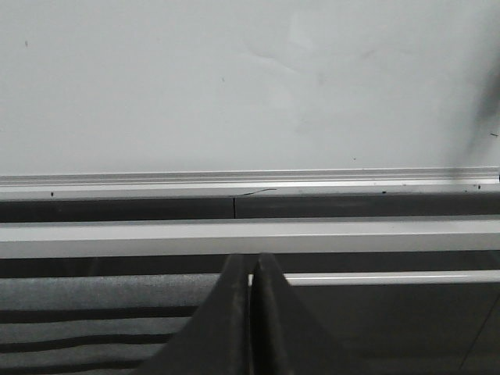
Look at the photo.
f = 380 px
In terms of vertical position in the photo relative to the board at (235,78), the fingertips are further down.
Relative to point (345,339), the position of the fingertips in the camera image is higher.
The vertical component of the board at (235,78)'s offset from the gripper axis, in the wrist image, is 4.5 cm up.
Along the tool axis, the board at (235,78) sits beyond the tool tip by 12.3 cm.
